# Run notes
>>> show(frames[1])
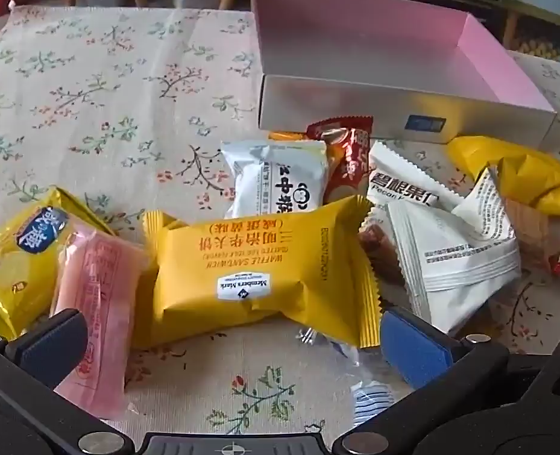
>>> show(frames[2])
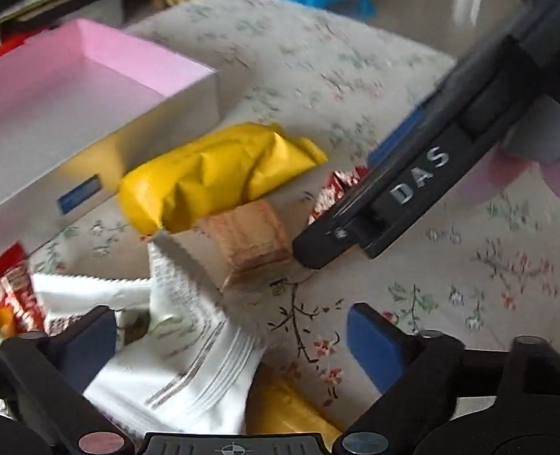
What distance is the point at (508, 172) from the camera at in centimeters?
15.7 centimetres
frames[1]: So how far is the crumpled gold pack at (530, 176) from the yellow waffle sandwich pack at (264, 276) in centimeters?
20.7 centimetres
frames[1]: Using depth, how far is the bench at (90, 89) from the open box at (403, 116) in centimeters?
25.4 centimetres
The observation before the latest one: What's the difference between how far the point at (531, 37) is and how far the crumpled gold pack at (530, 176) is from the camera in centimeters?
98.1 centimetres
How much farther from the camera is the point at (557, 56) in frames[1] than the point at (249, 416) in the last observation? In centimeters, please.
108.6 centimetres
